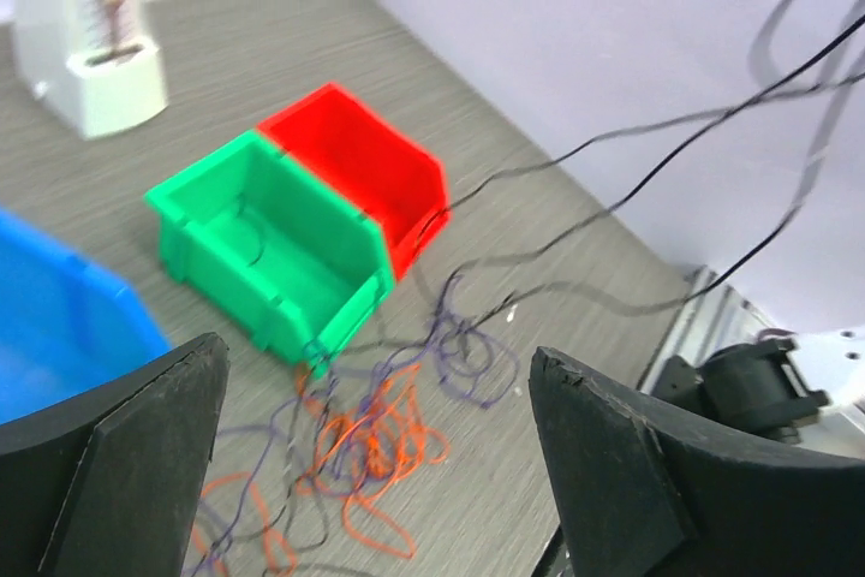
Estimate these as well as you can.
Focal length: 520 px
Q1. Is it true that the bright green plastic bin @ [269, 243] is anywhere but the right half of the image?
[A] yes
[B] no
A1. [A]

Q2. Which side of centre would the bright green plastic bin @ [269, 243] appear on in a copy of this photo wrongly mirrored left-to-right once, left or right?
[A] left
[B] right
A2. [B]

